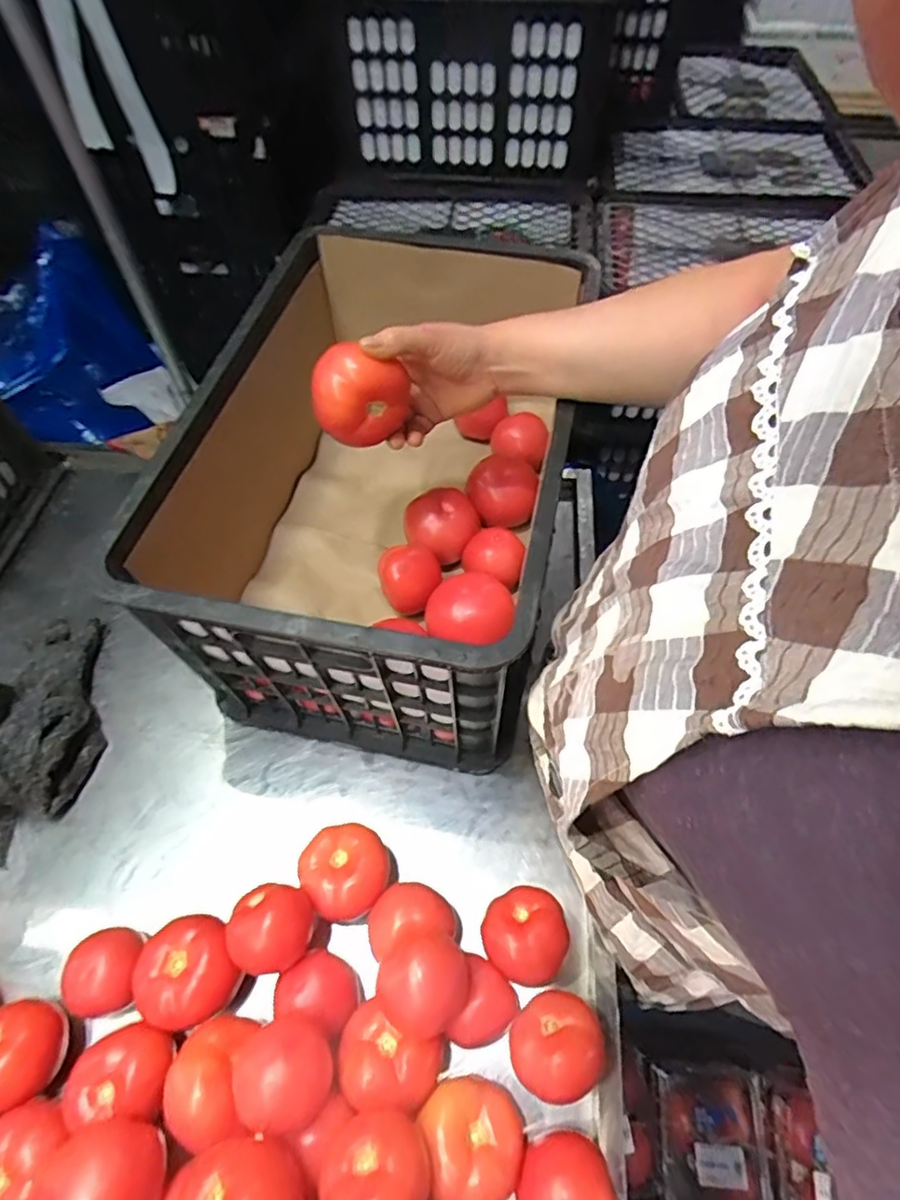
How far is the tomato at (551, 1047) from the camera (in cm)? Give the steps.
Edges: (557, 989), (557, 1105)
Physical size ≈ 8.8 cm
Size in pixels = 1105 - 989 = 116 px
Focal length ≈ 600 px
Depth = focal length × physical size / size in pixels = 600 × 8.8 / 116 = 45.5 cm
